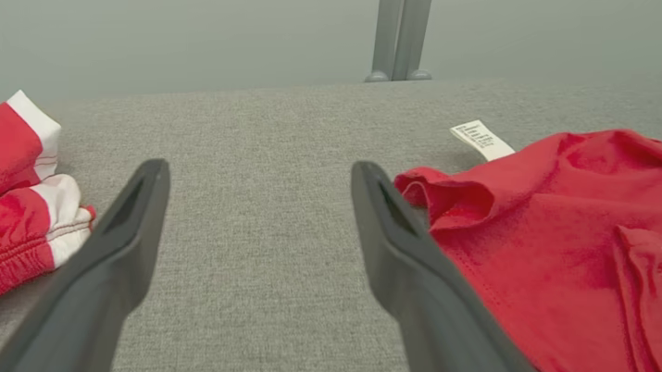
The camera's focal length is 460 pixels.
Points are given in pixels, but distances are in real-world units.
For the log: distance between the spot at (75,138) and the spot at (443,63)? 590 millimetres
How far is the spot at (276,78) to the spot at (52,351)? 679 millimetres
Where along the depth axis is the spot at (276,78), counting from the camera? 706 millimetres
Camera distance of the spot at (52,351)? 58 millimetres
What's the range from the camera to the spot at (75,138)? 312 millimetres
